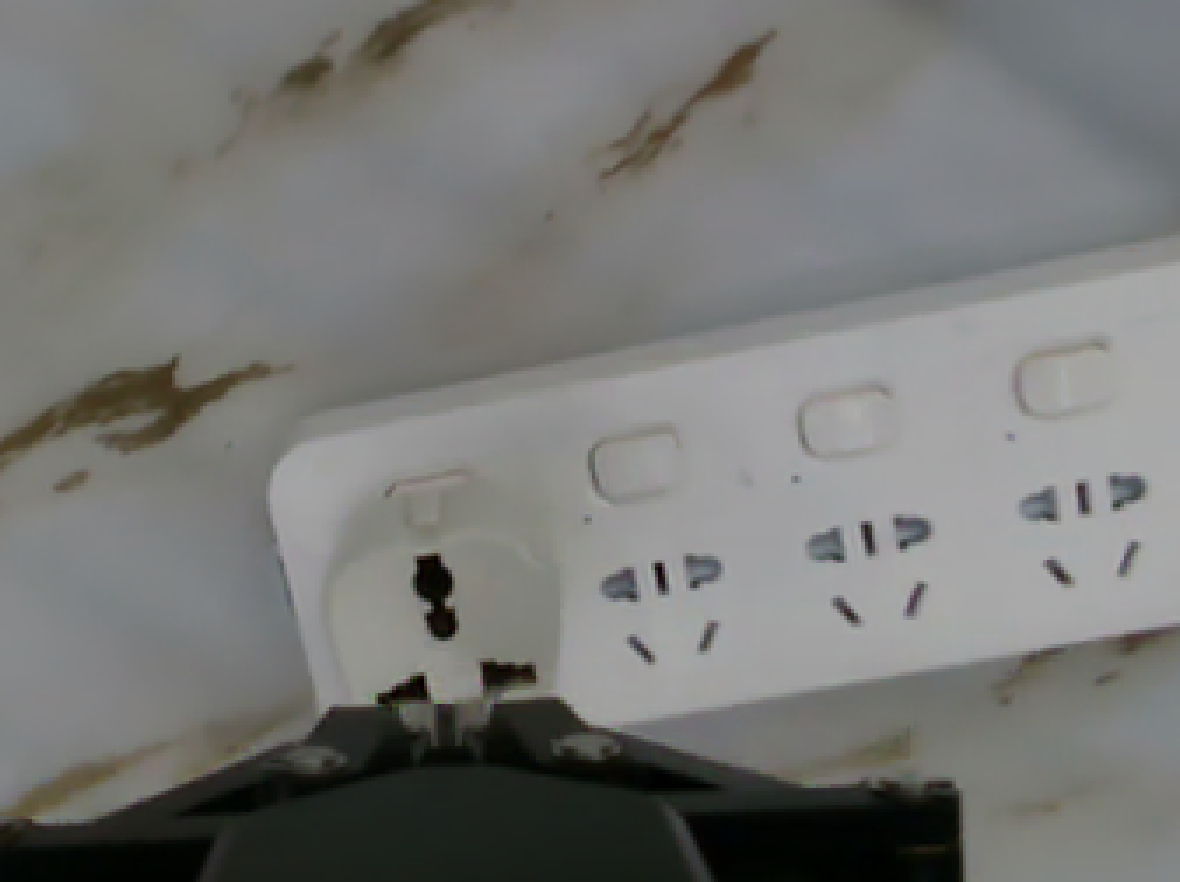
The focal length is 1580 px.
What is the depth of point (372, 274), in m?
0.34
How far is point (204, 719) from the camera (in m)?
0.36
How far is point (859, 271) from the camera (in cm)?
33.5
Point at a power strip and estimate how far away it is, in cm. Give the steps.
Position in the image: (999, 467)
Opposite edges: (777, 320), (849, 681)
Apparent span = √((849 − 777)² + (681 − 320)²) = 368 px
Real span ≈ 7.6 cm
Distance from the camera = focal length × real span / apparent span = 1580 × 7.6 / 368 = 32.6 cm
